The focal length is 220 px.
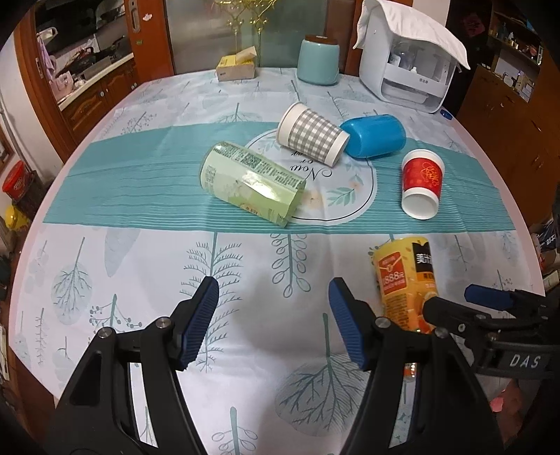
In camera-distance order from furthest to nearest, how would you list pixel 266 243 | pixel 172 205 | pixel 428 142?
1. pixel 428 142
2. pixel 172 205
3. pixel 266 243

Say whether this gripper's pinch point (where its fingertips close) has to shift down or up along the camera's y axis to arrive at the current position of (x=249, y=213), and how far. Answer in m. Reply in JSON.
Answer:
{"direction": "up", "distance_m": 0.045}

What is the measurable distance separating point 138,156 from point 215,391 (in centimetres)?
43.9

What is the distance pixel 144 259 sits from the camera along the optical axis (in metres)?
0.255

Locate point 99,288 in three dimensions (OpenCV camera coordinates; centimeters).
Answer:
(-25.3, 9.8, 22.3)

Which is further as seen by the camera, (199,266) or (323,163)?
(323,163)

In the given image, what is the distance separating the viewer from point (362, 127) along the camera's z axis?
1.095 feet

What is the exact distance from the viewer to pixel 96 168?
361 mm

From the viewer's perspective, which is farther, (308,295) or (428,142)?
(428,142)

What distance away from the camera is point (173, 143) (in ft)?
1.290

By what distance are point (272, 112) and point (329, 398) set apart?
54.0cm

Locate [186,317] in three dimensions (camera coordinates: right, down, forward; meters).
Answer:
(-0.038, 0.042, 0.081)

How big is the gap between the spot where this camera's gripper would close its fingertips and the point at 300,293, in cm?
12.5

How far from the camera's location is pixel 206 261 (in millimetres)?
258

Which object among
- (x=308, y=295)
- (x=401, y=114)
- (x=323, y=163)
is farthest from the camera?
(x=401, y=114)

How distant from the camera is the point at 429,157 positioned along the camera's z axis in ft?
0.912

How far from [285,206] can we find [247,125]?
27.1 centimetres

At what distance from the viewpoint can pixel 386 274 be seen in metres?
0.206

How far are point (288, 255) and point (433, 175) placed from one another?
260 mm

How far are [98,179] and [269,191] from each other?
0.391 m

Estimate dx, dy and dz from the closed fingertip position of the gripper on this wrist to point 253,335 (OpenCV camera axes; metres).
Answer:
(-0.023, 0.092, 0.081)

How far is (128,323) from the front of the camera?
0.667 feet

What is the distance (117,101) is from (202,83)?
1614 mm

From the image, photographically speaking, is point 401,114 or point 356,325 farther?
point 401,114

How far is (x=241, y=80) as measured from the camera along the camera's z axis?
0.590 metres

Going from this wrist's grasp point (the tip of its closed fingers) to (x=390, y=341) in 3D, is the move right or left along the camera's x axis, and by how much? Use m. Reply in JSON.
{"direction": "right", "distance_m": 0.045}

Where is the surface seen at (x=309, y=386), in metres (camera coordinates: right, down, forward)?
(0.038, 0.180, 0.179)
